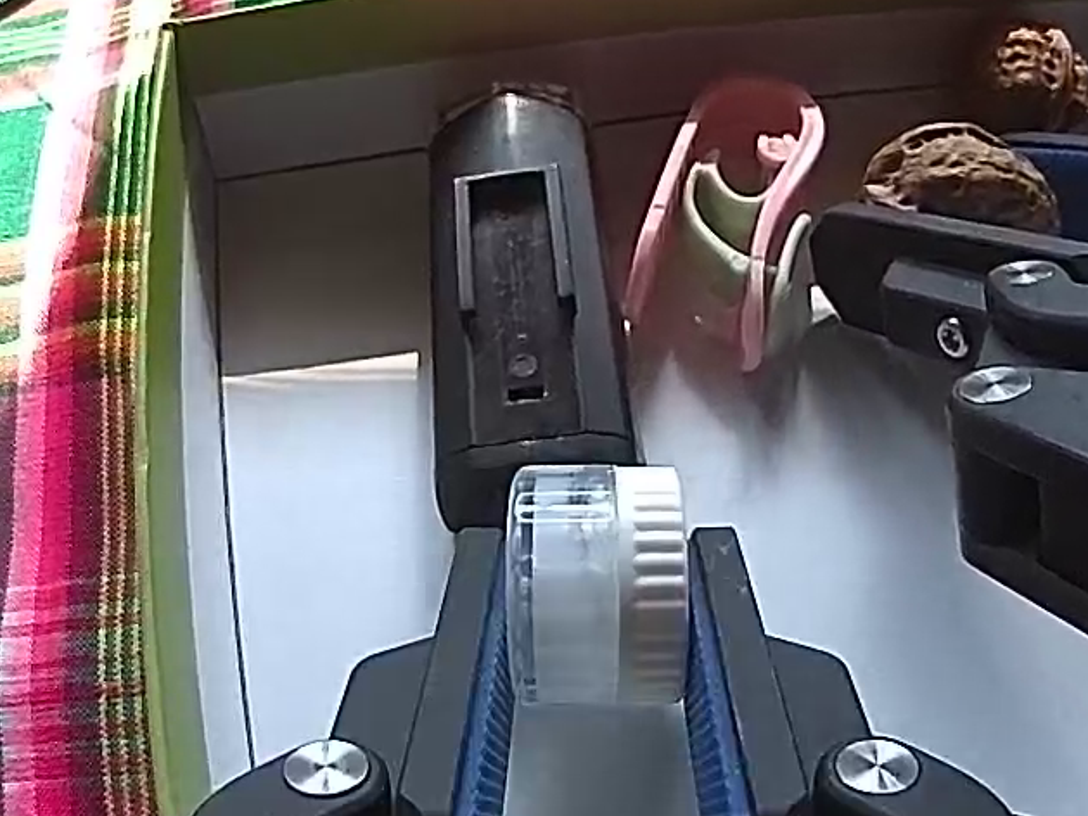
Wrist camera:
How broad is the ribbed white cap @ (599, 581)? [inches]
0.7in
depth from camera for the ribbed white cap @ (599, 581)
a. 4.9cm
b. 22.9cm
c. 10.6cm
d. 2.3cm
c
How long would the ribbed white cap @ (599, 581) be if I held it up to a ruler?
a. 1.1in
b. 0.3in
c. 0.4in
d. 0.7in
a
